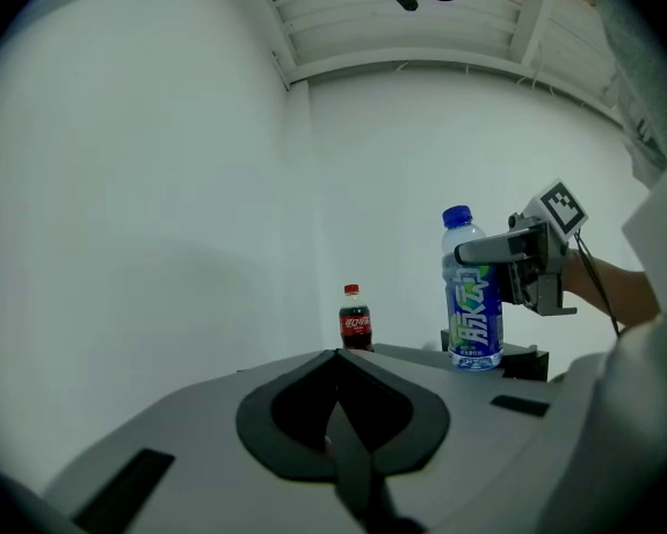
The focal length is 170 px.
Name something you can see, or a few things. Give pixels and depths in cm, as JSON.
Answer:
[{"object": "cola bottle", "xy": [355, 320], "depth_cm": 31.5}]

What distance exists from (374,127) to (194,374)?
1167 millimetres

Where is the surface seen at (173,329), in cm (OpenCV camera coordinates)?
(-28.8, 11.6, 24.2)

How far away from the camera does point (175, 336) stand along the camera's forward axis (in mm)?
244

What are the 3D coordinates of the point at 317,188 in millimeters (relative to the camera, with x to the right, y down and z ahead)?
(-72, -350, 735)

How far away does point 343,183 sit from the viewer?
0.724 meters

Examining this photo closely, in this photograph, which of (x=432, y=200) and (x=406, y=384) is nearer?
(x=406, y=384)

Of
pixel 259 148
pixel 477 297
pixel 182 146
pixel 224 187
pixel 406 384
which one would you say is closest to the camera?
pixel 406 384

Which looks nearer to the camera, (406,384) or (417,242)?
(406,384)

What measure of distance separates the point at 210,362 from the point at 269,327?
23.8cm

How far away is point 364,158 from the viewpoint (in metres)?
0.728

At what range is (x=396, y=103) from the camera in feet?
2.470

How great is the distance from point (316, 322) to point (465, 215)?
540 millimetres

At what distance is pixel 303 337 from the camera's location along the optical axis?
60.2 centimetres

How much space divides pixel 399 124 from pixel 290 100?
749 mm

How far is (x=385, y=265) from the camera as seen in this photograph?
0.639 m

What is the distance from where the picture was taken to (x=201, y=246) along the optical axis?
32.9 cm

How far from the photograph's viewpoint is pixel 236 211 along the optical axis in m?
0.451
